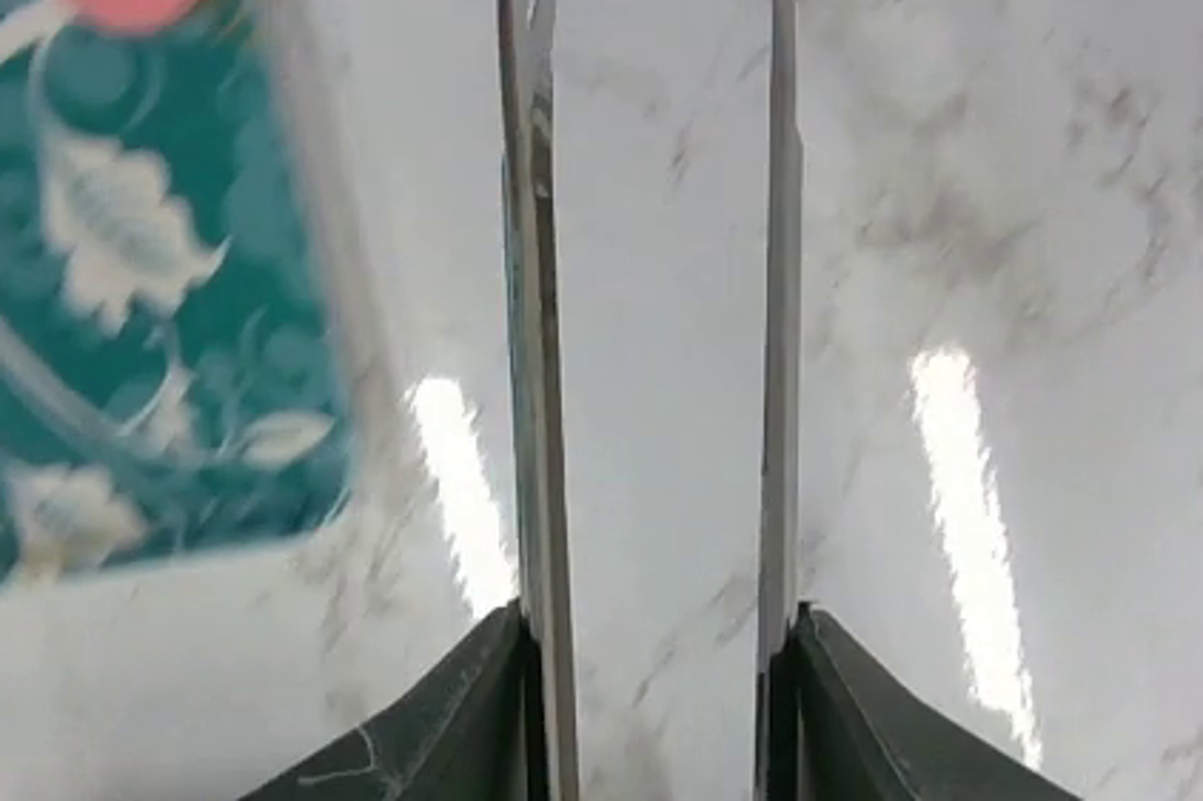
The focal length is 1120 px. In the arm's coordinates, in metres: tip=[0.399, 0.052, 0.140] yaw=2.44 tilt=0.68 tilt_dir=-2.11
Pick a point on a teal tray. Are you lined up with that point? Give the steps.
Teal tray: pixel (24, 369)
Where the gripper would land if lowered vertically: (732, 465)
Offset right in the image: about -0.187 m
Offset up in the image: about 0.023 m
Image right, in the arm's axes = (cos(yaw), sin(yaw)) = (cos(2.44), sin(2.44)) = (-0.764, 0.645)
Image up, in the arm's axes = (-sin(yaw), cos(yaw)) = (-0.645, -0.764)
Move = offset right * image right + offset up * image up = -0.187 * (-0.764, 0.645) + 0.023 * (-0.645, -0.764) = (0.128, -0.138) m
Target = tip + move = (0.399, 0.052) + (0.128, -0.138) = (0.527, -0.086) m
Length of the move = sqrt(0.128^2 + (-0.138)^2) = 0.188 m
Lined up (within 0.02 m)? 0.188 >= 0.02, so no
